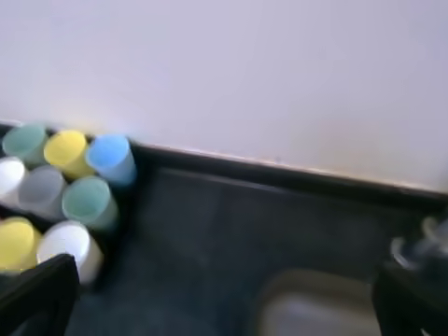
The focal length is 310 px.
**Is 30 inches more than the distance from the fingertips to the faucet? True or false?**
true

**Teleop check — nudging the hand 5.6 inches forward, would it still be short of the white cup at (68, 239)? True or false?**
true

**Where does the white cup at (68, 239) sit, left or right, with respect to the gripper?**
left

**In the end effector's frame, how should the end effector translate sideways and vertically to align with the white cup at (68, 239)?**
left 9.4 inches, down 8.7 inches

